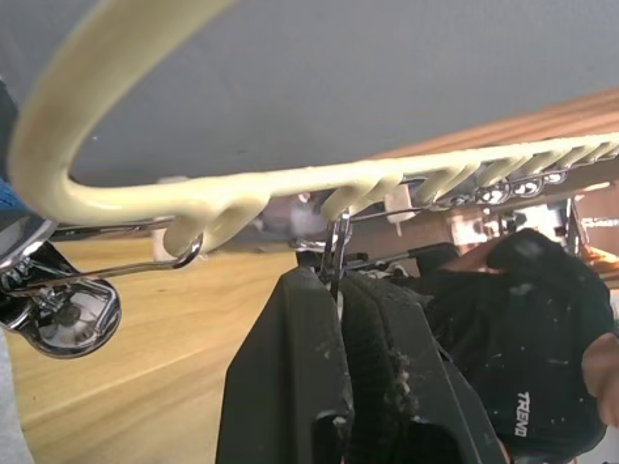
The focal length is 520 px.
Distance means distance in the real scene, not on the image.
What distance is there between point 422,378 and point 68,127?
0.057m

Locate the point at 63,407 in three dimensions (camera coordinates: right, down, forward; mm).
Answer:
(-150, 107, 302)

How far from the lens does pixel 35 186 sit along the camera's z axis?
0.072 metres

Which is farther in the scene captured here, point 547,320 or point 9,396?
point 547,320

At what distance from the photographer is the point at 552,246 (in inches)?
40.40

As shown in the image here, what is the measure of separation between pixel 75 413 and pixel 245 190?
0.289 m

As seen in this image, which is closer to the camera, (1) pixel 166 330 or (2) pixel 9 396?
(2) pixel 9 396

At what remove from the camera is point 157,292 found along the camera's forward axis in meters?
0.405

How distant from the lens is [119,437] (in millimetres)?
330

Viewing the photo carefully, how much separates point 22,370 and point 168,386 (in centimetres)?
11.8

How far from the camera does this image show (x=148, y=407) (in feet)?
1.181

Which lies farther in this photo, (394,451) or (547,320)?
(547,320)

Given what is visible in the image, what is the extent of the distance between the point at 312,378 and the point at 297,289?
1.8 centimetres

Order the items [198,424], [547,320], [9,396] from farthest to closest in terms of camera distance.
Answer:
[547,320]
[198,424]
[9,396]

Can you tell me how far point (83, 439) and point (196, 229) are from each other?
28.5 cm

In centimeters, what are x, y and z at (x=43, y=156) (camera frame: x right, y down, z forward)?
(-3.6, -1.0, 6.9)

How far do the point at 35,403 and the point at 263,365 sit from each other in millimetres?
280

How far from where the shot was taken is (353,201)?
0.324ft

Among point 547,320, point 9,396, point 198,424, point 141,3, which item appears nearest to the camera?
point 141,3

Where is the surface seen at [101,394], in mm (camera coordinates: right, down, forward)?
(-138, 107, 330)

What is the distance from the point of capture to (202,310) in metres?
0.448

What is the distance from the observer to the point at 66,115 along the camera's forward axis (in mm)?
65

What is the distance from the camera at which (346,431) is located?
0.062 m
